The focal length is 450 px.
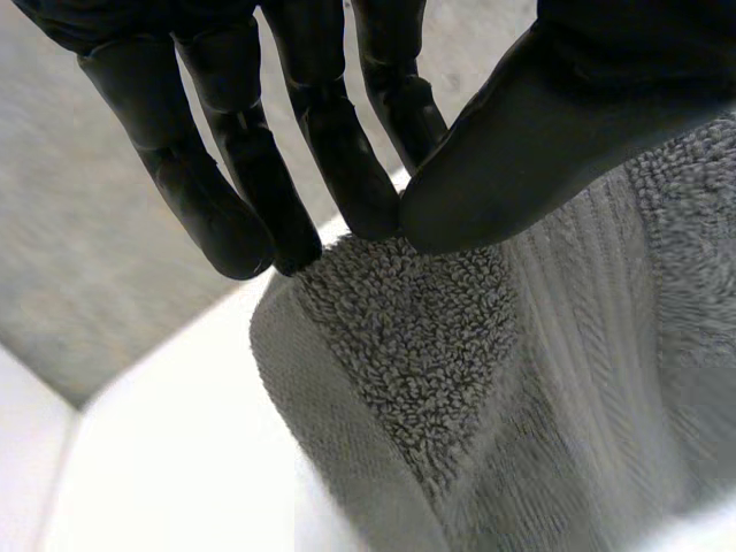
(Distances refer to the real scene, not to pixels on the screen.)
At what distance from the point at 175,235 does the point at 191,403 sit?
0.280 m

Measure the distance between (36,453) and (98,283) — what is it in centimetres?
22.5

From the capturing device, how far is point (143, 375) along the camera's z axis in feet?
1.959

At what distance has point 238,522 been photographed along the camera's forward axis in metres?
0.294

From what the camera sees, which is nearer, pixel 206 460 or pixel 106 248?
pixel 206 460

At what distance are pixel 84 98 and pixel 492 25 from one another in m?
0.658

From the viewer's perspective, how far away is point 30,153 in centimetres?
55.1

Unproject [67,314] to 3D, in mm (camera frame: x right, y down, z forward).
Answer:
(-407, 47, 603)

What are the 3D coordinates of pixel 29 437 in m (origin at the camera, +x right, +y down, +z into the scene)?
(-0.369, 0.171, 0.485)

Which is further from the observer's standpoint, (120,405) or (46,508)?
(120,405)

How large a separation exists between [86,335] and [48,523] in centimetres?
27.0

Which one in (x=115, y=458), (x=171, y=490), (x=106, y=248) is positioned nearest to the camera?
(x=171, y=490)

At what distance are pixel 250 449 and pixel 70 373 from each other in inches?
16.49

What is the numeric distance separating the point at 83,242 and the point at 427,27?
2.026 ft

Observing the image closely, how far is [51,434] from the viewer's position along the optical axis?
0.526 meters

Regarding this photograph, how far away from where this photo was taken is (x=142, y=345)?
0.651m

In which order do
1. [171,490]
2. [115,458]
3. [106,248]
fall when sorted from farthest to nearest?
[106,248] > [115,458] > [171,490]

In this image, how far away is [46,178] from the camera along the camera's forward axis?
563 mm

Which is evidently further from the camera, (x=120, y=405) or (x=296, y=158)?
(x=296, y=158)

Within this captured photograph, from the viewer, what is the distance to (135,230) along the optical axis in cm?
61.8

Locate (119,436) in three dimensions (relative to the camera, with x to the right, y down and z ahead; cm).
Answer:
(-26.9, 16.9, 48.2)

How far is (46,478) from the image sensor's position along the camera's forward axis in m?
0.461

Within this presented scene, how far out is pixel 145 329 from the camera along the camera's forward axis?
64.9 cm
